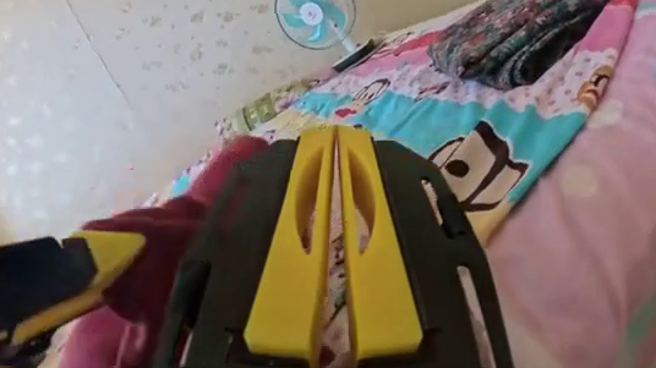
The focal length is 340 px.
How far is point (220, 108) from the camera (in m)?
1.786
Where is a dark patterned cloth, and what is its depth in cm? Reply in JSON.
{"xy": [510, 39], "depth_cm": 43.0}
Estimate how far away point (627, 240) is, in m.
0.165
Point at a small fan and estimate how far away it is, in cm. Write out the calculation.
Pixel: (315, 10)
Edges: (288, 36), (354, 3)
Span in pixels = √((354 − 288)² + (36 − 3)²) = 74 px
Physical span ≈ 36.5 cm
Depth = focal length × physical span ÷ span in pixels = 340 × 36.5 ÷ 74 = 167.7 cm
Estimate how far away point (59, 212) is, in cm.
161.6
